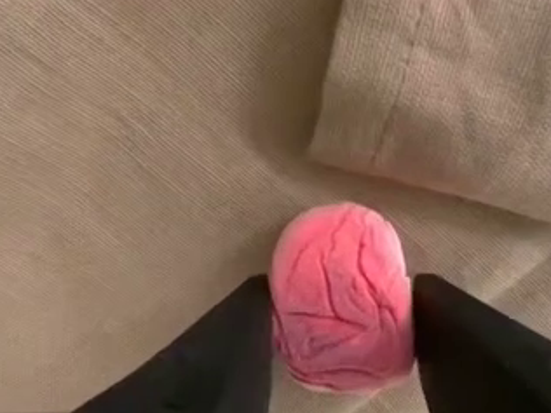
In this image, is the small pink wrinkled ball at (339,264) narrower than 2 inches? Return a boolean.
True
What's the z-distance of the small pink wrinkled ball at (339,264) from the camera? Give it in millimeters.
Roughly 97 millimeters from the viewpoint.
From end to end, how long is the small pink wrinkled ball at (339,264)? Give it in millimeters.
Best guess, 33 millimeters.
